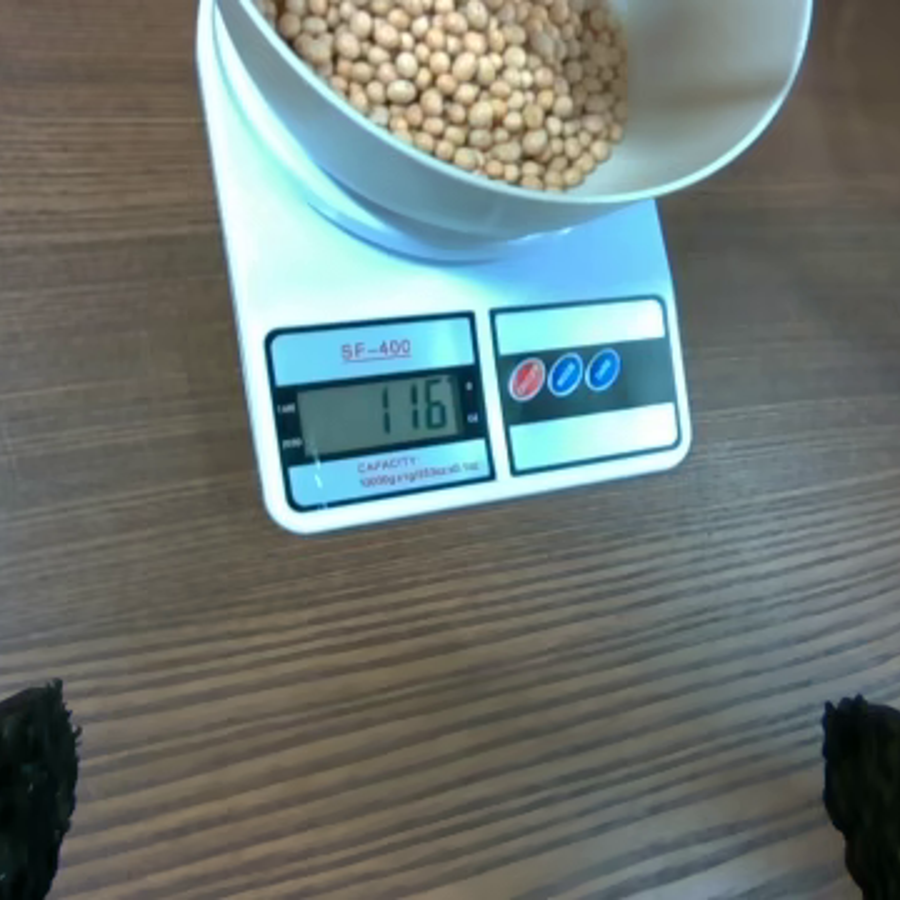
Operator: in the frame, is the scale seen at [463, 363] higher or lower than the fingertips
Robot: higher
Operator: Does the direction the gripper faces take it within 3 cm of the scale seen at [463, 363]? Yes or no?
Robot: yes
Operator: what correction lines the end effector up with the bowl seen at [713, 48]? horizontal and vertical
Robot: 7 cm right, 7 cm up
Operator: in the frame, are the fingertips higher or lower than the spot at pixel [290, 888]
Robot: higher
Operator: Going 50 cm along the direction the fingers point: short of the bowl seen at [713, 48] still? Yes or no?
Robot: no
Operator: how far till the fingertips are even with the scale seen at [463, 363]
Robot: 18 cm
